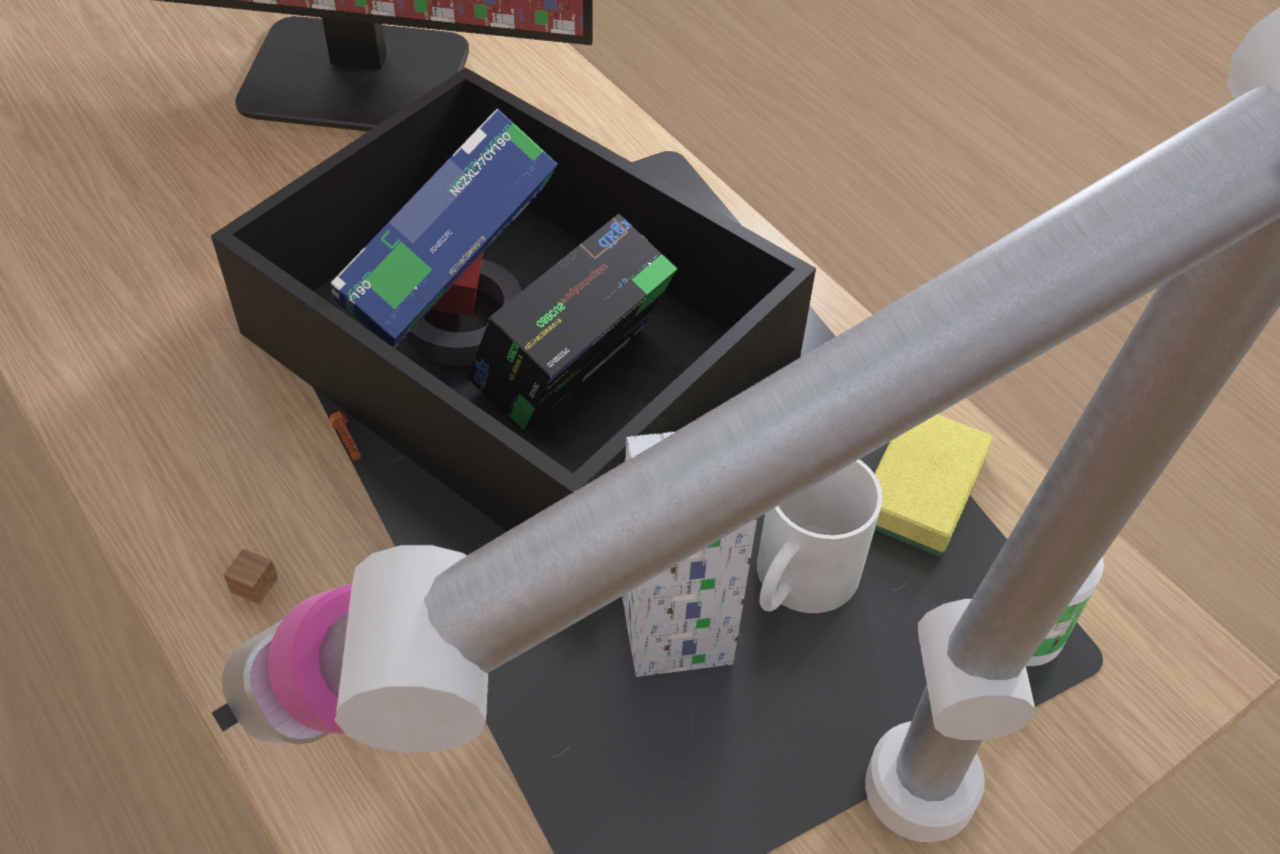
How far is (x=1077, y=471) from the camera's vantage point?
649 millimetres

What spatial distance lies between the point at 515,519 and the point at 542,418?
124 millimetres

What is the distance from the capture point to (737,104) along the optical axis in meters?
2.745

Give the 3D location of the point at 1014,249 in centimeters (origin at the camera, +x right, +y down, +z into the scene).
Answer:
(13.8, -6.5, 50.1)

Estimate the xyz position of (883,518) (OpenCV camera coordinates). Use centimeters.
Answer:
(19.4, 7.3, 108.6)

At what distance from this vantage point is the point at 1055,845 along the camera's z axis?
944mm

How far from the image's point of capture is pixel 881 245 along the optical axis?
2503 millimetres

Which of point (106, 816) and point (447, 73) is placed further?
point (106, 816)

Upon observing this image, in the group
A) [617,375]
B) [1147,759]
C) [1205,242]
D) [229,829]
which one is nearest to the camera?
[1205,242]

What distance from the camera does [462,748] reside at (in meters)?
0.978

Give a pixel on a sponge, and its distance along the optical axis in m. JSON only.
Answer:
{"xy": [929, 481], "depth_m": 1.096}

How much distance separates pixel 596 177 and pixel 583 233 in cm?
8.0

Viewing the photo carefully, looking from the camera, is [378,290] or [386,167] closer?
[378,290]

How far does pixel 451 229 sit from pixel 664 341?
227 millimetres

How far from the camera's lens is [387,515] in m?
1.099

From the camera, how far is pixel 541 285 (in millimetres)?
1091

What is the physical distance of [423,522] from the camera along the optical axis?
1096mm

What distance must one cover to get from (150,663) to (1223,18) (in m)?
2.543

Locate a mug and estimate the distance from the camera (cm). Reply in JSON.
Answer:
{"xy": [814, 557], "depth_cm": 99.3}
